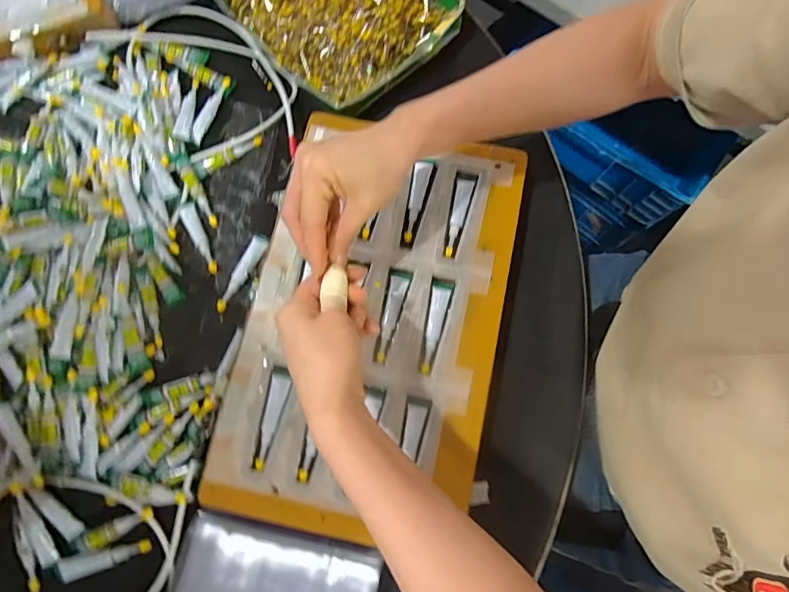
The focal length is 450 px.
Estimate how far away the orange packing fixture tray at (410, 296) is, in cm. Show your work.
Edge pixels: (444, 156), (358, 545)
True size ≈ 36.6 cm
Apparent size = √((444 − 358)² + (545 − 156)²) = 398 px
Distance = focal length × true size / apparent size = 450 × 36.6 / 398 = 41.4 cm
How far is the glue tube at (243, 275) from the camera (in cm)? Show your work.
Edge pixels: (263, 235), (220, 312)
True size ≈ 9.0 cm
Apparent size = √((263 − 220)² + (312 − 235)²) = 88 px
Distance = focal length × true size / apparent size = 450 × 9.0 / 88 = 46.0 cm
